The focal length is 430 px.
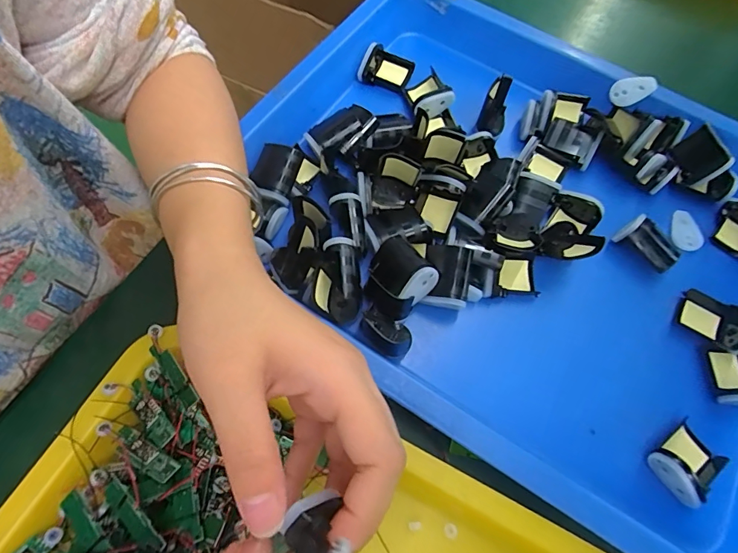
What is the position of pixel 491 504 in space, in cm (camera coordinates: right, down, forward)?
(6.7, 12.5, 23.3)

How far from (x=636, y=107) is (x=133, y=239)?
16.67 inches

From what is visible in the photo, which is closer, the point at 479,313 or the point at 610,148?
the point at 479,313

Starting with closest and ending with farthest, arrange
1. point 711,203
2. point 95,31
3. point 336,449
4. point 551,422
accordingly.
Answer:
point 336,449
point 95,31
point 551,422
point 711,203

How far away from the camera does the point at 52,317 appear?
24.9 centimetres

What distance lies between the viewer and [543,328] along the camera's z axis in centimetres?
31.7

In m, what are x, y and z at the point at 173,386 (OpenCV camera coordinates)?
(-0.112, 0.063, 0.245)

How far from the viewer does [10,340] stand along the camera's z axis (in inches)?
9.05

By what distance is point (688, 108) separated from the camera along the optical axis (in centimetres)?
34.8

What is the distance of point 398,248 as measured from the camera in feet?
0.960

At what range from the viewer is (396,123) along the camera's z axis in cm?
34.6

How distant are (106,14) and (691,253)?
0.417 metres

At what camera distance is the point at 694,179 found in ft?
1.142

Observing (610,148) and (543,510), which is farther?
(610,148)

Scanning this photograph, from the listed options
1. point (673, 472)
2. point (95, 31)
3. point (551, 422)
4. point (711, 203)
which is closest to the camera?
point (95, 31)

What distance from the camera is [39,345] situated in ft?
0.835

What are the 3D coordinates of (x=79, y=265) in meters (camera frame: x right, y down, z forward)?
(-0.175, -0.007, 0.258)

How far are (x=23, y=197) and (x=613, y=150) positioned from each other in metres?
0.406

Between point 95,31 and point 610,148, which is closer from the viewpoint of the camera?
point 95,31

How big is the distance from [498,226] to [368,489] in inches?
9.02

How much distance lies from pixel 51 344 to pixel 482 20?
1.391ft

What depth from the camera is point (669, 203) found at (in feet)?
1.153

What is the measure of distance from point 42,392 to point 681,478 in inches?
15.30
